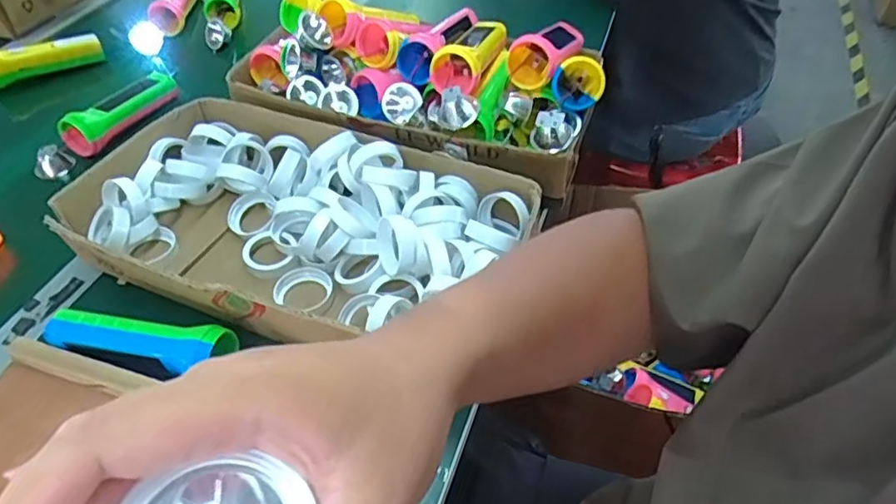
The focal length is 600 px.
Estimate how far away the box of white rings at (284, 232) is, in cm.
57.9
